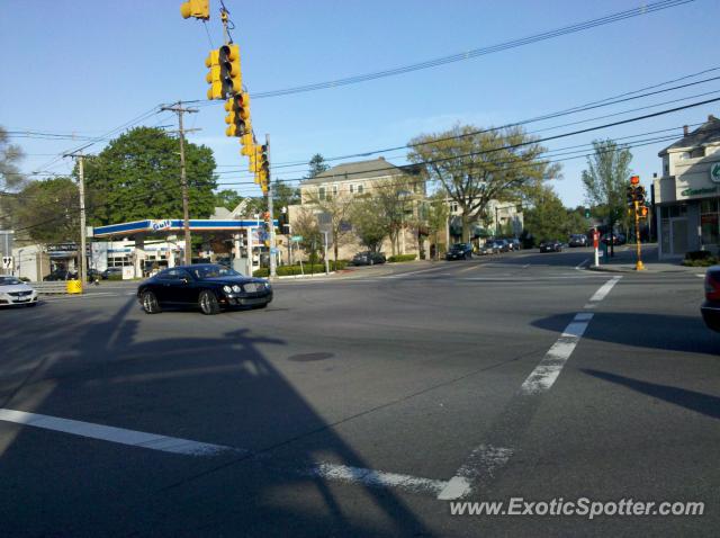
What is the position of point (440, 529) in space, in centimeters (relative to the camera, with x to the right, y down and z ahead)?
(51, 165, 413)

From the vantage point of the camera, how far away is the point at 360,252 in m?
66.8

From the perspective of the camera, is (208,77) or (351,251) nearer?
(208,77)

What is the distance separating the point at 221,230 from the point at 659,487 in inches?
2371

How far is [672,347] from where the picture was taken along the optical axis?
1006 cm

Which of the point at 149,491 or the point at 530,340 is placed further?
the point at 530,340

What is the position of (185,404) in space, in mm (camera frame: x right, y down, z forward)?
(-2094, 1622, 7820)

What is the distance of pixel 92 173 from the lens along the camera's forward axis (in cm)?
7550

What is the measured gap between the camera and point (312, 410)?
725cm

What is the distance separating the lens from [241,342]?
12.6 m

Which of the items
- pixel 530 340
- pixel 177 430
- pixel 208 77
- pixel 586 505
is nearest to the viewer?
pixel 586 505

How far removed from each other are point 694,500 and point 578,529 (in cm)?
94

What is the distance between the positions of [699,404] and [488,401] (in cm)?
212

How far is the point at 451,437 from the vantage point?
6.00m

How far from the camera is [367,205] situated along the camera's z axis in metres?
62.6

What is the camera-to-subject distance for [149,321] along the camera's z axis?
1769 cm

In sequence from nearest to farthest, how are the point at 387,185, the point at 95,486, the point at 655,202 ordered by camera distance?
the point at 95,486
the point at 655,202
the point at 387,185

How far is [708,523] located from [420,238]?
67906mm

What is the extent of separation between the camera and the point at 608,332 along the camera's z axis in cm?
1172

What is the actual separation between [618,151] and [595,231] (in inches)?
1358

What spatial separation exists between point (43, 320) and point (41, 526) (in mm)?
16729

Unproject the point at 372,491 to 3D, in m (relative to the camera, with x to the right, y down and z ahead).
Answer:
(0.09, 1.62, 4.77)

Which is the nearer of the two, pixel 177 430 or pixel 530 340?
pixel 177 430
